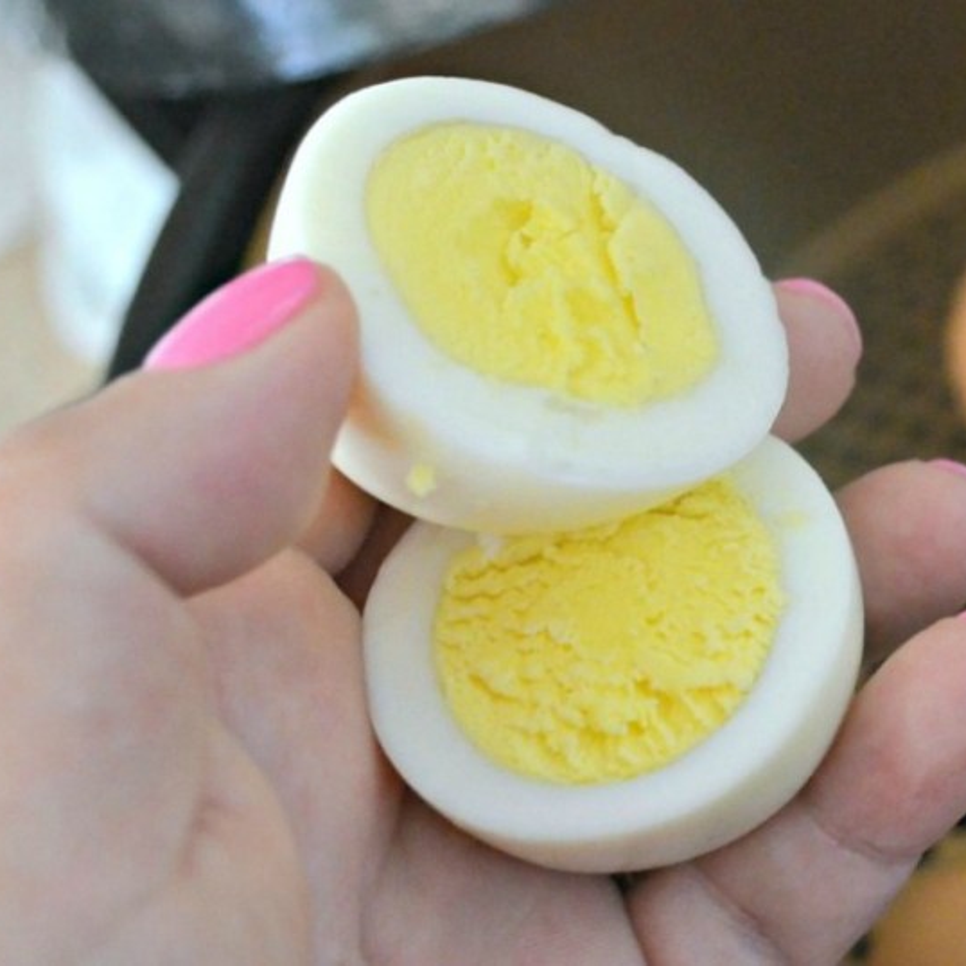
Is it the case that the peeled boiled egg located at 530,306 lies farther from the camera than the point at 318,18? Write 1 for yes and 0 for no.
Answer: 0
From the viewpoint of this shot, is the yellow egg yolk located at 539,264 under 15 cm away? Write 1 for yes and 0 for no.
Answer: 0
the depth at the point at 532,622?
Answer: Approximately 24.9 cm
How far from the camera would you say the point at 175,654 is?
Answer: Approximately 21.8 cm
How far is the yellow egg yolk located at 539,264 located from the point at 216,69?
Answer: Approximately 10.9 cm
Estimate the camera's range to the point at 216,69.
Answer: Approximately 33.0 cm
